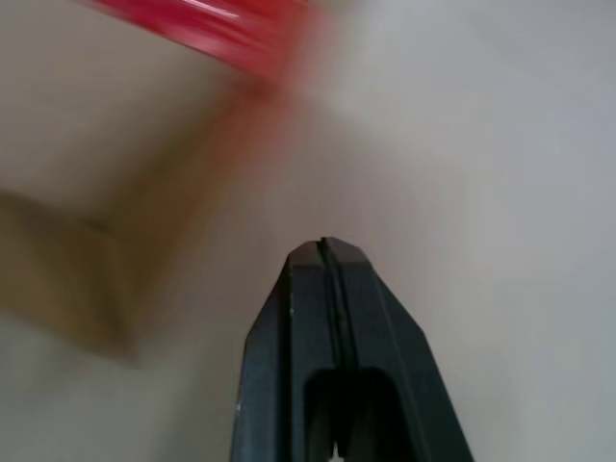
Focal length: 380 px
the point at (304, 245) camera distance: 8.3 centimetres
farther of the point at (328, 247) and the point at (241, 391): The point at (328, 247)
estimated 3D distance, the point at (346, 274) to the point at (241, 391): 2.7 centimetres
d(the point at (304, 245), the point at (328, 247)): 0.6 centimetres
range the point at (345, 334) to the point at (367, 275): 1.4 centimetres
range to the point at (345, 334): 6.1 centimetres
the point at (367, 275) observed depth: 7.1 centimetres
